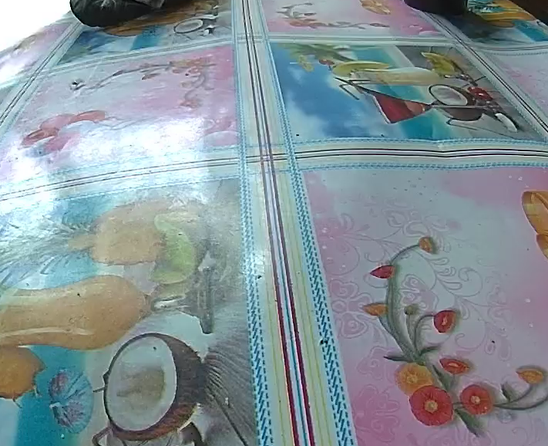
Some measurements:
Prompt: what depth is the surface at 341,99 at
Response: 23.9 cm

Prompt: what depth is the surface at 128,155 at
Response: 20.8 cm

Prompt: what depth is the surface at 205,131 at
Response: 21.8 cm

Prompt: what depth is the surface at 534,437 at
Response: 10.6 cm

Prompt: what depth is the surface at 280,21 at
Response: 33.9 cm

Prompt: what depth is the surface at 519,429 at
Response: 10.9 cm

